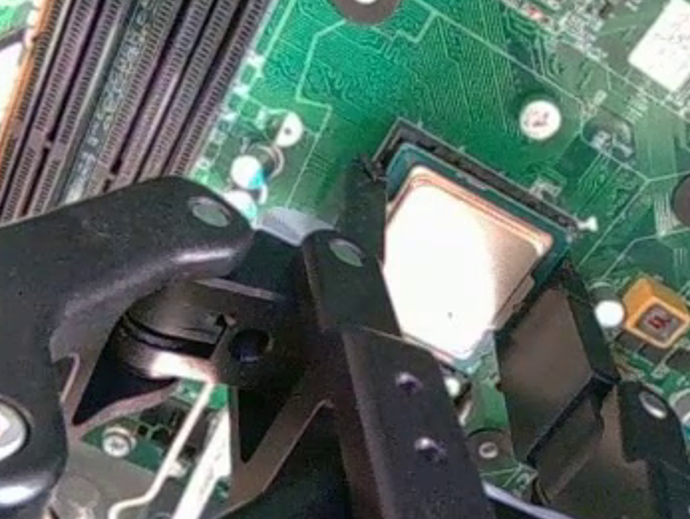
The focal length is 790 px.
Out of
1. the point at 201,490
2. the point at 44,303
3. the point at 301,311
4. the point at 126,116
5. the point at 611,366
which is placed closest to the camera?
the point at 44,303

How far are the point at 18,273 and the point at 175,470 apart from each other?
0.109 m

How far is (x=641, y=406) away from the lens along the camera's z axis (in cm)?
11.6

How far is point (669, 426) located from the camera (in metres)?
0.114

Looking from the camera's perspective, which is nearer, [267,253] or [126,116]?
[267,253]

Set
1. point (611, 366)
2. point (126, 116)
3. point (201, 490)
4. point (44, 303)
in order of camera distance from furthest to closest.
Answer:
point (201, 490), point (126, 116), point (611, 366), point (44, 303)

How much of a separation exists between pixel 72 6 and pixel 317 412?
8.8cm

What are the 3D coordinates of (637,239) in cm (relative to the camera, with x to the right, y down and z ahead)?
(5.9, -0.4, 15.5)

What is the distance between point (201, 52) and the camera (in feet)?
0.462

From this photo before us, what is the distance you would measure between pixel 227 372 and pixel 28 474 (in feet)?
0.153

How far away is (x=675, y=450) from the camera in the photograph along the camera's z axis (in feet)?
0.359

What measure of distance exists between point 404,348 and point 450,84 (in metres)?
0.068

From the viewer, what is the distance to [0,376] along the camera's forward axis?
69 millimetres

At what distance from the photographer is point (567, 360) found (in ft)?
0.430

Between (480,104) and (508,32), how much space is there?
0.044ft

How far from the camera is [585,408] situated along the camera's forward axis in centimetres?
12.3

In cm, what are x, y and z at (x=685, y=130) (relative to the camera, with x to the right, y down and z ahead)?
(6.3, -2.4, 14.4)

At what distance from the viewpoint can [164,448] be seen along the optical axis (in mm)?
189

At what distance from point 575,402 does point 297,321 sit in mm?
50

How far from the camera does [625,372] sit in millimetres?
170

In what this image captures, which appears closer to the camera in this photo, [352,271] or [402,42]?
[352,271]

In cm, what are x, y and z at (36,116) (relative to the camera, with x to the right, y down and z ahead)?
(-5.5, -2.6, 14.7)

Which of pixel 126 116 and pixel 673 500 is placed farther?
pixel 126 116
